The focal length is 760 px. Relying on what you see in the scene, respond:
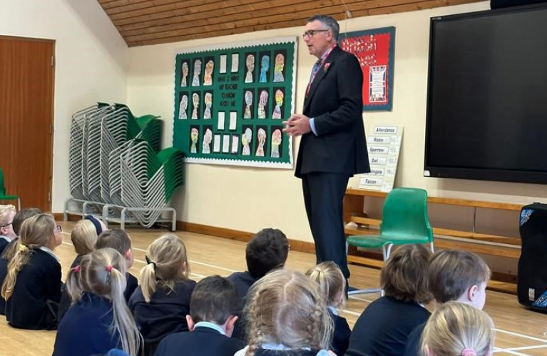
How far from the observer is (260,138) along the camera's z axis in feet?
26.9

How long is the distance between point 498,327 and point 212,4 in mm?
5087

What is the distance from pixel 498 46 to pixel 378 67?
131 centimetres

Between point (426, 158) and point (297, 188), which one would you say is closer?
point (426, 158)

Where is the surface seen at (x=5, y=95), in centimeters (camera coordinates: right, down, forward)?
(-326, -100, 929)

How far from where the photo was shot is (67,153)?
9793mm

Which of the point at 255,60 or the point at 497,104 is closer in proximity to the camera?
the point at 497,104

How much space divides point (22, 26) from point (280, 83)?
139 inches

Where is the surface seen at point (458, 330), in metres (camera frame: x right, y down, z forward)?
(0.42, 0.35, 1.75)

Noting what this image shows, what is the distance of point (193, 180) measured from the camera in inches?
360

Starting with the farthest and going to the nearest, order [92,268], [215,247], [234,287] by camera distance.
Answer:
[215,247]
[92,268]
[234,287]

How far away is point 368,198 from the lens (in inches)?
279

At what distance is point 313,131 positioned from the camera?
4.42 meters

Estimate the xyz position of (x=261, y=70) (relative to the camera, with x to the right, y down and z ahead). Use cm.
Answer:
(-13, -115, 816)

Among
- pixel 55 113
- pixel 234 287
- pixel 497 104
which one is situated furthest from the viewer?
pixel 55 113

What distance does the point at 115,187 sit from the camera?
8.84 m

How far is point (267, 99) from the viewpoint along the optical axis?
8105 mm

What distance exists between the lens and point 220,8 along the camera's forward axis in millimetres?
8267

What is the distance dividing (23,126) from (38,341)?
19.9 ft

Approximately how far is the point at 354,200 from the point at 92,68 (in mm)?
4557

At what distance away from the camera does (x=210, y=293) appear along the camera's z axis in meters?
2.25

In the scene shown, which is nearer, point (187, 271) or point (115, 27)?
point (187, 271)

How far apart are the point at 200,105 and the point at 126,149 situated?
39.6 inches
